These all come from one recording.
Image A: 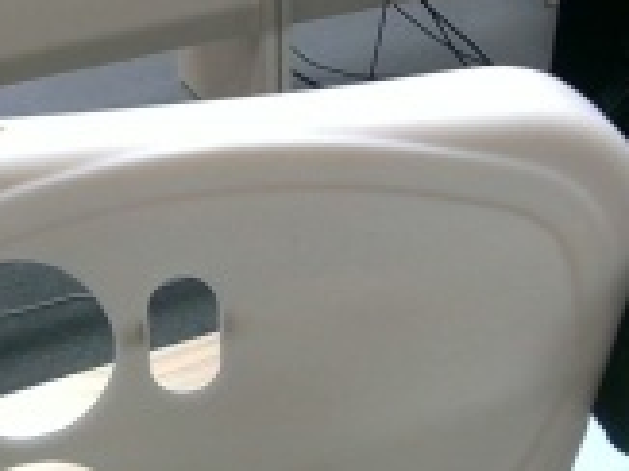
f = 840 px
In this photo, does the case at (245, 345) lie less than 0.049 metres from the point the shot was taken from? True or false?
False
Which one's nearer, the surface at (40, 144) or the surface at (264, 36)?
The surface at (40, 144)
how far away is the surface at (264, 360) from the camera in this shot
0.086 metres
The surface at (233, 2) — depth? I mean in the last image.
1.629 metres
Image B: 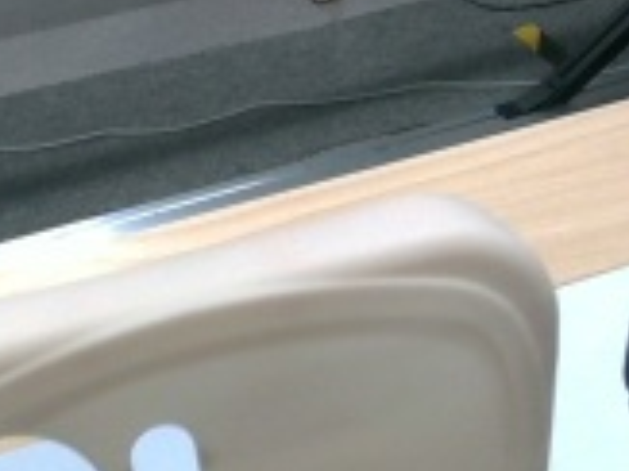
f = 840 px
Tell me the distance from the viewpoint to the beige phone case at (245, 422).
0.088 metres
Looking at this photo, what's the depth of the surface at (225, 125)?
1.453 metres
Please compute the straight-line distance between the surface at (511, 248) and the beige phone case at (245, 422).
0.033 metres
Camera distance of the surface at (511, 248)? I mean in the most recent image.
0.093 metres
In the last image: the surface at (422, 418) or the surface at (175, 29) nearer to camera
The surface at (422, 418)
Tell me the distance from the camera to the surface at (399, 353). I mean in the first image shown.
0.090 metres
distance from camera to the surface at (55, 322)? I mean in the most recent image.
0.080 metres
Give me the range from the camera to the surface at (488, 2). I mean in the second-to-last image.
2.660 metres
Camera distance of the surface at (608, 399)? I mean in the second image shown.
0.281 metres
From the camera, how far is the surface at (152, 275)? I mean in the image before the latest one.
0.079 metres
